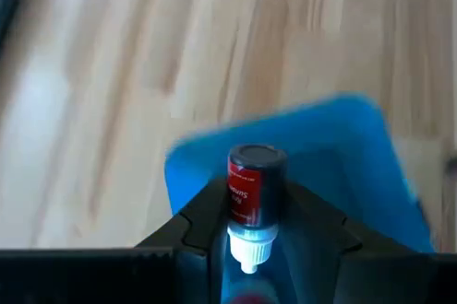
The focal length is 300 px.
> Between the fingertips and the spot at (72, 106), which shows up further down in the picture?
The fingertips.
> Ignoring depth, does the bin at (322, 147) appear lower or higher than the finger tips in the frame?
Higher.
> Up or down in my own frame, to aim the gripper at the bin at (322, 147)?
Down.
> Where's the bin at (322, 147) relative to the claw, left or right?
Right.
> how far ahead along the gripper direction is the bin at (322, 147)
Roughly 11.1 cm.
